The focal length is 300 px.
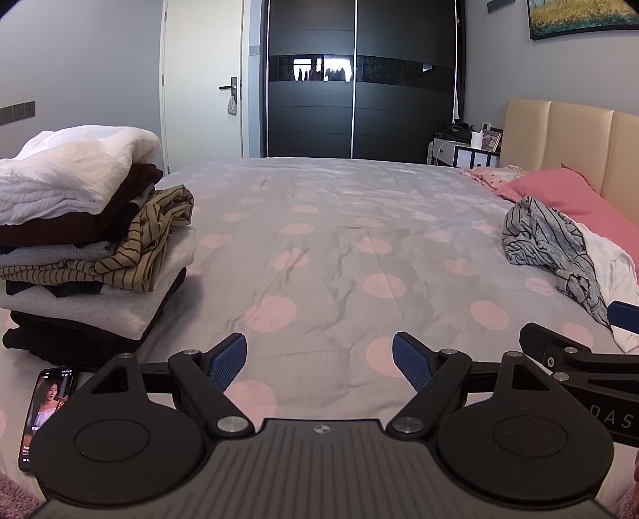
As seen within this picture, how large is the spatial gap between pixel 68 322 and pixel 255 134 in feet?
8.197

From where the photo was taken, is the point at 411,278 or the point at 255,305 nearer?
the point at 255,305

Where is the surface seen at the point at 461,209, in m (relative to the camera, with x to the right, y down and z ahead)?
(0.445, -0.182, 0.863)

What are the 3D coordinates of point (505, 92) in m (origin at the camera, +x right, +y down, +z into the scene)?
(1.320, -1.256, 1.568)

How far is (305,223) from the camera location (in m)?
0.709

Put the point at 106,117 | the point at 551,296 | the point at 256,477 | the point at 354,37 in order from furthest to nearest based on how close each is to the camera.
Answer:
the point at 354,37
the point at 106,117
the point at 551,296
the point at 256,477

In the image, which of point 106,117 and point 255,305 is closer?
point 255,305

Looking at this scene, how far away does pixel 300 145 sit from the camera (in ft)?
8.194

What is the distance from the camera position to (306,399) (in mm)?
287

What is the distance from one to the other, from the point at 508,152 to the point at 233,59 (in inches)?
90.07

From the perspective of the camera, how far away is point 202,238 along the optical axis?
0.620 meters

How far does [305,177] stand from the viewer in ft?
3.774

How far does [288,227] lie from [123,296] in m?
0.452

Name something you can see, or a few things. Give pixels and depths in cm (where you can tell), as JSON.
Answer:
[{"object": "phone", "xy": [48, 411]}, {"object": "bed", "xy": [328, 248], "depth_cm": 59.1}]

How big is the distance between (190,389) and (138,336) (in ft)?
0.845

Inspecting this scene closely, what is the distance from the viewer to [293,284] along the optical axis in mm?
470

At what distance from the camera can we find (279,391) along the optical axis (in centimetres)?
29.4

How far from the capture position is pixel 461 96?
7.193ft
